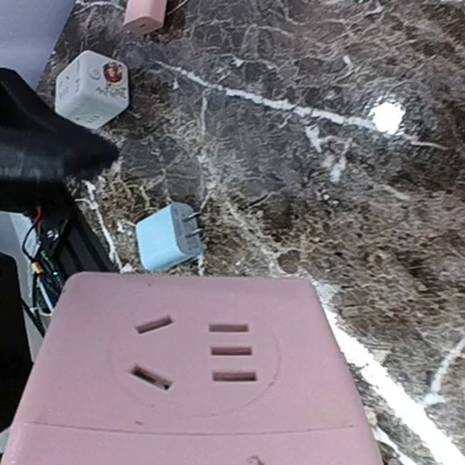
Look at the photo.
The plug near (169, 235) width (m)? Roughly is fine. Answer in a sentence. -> A gripper closing on the plug near (169, 235) needs an opening of about 0.05 metres.
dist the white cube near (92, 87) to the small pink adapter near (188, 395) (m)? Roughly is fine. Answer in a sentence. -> The distance of the white cube near (92, 87) from the small pink adapter near (188, 395) is about 0.36 metres.
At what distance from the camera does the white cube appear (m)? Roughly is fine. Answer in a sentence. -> Measured from the camera, the white cube is 0.38 metres away.
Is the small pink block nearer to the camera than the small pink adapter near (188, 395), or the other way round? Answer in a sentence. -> Looking at the small pink adapter near (188, 395) and the small pink block, what sits nearer the lens is the small pink adapter.
